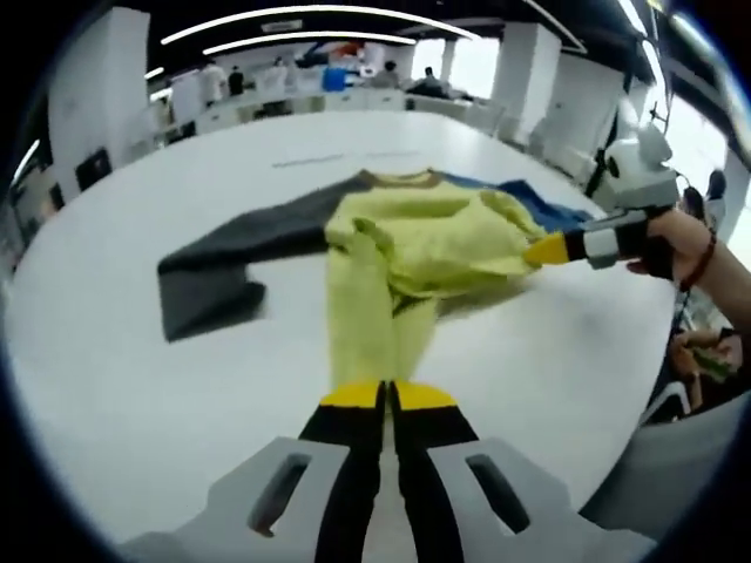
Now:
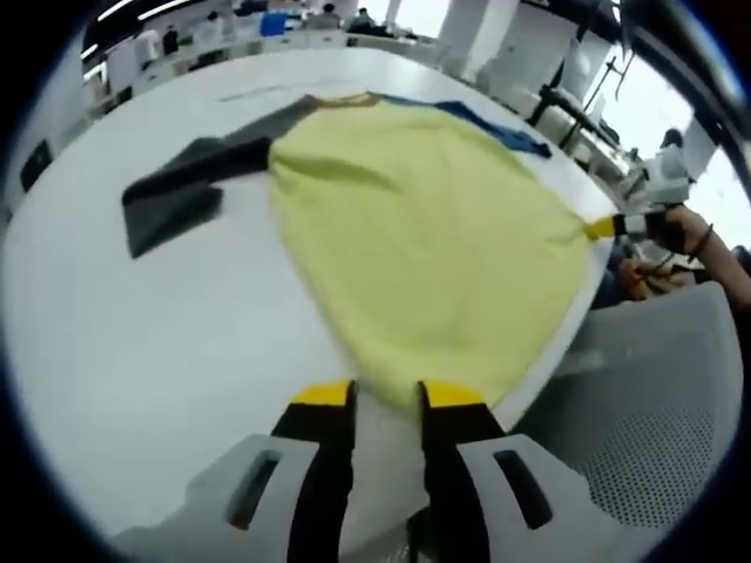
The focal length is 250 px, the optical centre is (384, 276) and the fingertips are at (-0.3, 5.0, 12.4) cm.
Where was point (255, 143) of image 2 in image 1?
[307, 224]
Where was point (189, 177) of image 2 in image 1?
[231, 257]
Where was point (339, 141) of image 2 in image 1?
[395, 226]
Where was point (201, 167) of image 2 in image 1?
[244, 247]
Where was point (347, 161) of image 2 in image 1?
[402, 250]
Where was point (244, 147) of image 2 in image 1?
[295, 227]
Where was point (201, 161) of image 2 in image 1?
[244, 241]
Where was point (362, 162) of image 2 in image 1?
[417, 252]
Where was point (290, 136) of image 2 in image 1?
[344, 218]
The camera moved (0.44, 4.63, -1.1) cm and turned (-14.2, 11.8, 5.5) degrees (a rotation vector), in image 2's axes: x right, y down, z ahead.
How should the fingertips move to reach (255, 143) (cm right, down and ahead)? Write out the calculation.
Same point in image 1: (307, 224)
Lens distortion: too large to triangulate
Depth ~ 20.3 cm
Right of the camera ~ -13.1 cm
Down from the camera ~ -13.4 cm
Offset = (right, down, depth) - fingertips = (-13.1, -13.4, 20.3) - (-0.3, 5.0, 12.4) = (-12.8, -18.4, 7.9) cm
Would the fingertips close on that exact spot? no
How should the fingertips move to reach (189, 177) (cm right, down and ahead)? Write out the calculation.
Same point in image 1: (231, 257)
Lens distortion: too large to triangulate
Depth ~ 17.0 cm
Right of the camera ~ -18.6 cm
Down from the camera ~ -9.4 cm
Offset = (right, down, depth) - fingertips = (-18.6, -9.4, 17.0) - (-0.3, 5.0, 12.4) = (-18.3, -14.4, 4.6) cm
Would the fingertips close on that exact spot? no
